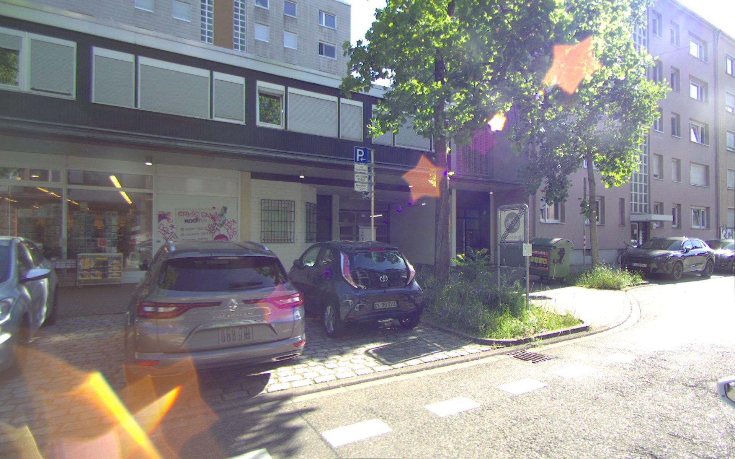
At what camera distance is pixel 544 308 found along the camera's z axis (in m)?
7.27

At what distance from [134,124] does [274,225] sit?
5093mm

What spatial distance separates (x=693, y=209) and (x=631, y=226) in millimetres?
7354

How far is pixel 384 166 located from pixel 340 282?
792 centimetres

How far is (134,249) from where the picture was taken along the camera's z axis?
11.4 metres

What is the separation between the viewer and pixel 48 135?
28.3 ft

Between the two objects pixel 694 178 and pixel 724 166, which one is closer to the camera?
pixel 694 178

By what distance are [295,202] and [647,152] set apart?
70.0 ft

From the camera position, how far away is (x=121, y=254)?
11.3 m

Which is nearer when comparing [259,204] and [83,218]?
[83,218]

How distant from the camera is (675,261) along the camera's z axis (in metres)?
14.8

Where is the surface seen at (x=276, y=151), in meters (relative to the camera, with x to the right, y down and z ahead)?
(-3.30, -2.75, 13.31)

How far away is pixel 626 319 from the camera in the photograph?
7.27 m

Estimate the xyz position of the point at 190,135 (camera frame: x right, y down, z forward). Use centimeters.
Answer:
(-571, -296, 1198)

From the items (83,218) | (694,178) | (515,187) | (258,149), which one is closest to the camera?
(83,218)

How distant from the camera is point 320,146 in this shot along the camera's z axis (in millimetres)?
14186

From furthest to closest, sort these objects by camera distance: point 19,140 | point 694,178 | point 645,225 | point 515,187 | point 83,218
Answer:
point 694,178, point 645,225, point 515,187, point 83,218, point 19,140

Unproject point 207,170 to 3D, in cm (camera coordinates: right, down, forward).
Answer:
(-528, -192, 1220)

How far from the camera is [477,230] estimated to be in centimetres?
1904

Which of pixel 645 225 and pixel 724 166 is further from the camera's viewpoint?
pixel 724 166

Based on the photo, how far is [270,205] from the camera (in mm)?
13359

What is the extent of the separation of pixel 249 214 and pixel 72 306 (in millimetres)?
6070

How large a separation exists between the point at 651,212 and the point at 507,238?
18.3m
